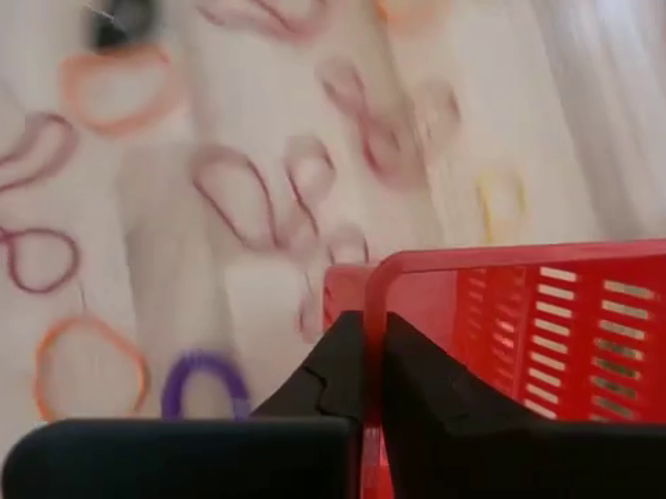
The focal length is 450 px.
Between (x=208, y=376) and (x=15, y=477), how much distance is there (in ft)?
0.71

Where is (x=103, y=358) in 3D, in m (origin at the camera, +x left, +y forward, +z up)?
(0.124, 0.240, -0.059)

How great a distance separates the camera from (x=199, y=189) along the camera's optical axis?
0.27 m

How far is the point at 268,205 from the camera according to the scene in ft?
0.88

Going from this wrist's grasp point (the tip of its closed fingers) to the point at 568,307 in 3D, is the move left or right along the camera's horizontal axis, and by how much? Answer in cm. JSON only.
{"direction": "right", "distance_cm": 6.9}

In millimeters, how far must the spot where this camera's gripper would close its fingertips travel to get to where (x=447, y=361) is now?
33

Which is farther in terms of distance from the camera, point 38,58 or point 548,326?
point 38,58

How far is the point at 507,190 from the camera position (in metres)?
0.29

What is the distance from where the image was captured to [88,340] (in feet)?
0.79

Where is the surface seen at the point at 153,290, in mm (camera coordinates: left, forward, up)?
(101, 251, -23)

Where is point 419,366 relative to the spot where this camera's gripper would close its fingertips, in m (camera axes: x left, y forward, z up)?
(-0.004, -0.034, 0.000)

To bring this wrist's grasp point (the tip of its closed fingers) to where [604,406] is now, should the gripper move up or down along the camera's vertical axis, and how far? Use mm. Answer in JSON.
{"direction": "down", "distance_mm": 32}

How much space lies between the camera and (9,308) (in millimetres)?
239

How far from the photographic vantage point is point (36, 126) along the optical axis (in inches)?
10.27

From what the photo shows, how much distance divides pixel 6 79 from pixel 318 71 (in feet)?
0.61

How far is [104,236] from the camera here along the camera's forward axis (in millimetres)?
253

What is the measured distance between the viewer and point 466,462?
0.05m

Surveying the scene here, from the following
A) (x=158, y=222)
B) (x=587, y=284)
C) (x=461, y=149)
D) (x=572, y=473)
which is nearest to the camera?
(x=572, y=473)

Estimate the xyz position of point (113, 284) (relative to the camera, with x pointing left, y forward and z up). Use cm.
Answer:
(12.2, 24.8, -2.0)

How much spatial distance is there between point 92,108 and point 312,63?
138mm

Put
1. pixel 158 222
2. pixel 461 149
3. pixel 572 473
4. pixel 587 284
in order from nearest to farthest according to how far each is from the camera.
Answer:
1. pixel 572 473
2. pixel 587 284
3. pixel 158 222
4. pixel 461 149

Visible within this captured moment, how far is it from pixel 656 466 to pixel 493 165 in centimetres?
28.1

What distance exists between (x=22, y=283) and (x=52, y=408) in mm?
69

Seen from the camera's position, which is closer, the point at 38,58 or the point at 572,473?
the point at 572,473

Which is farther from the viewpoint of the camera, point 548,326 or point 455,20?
point 455,20

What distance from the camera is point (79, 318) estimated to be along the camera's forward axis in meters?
0.24

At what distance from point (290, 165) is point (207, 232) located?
64mm
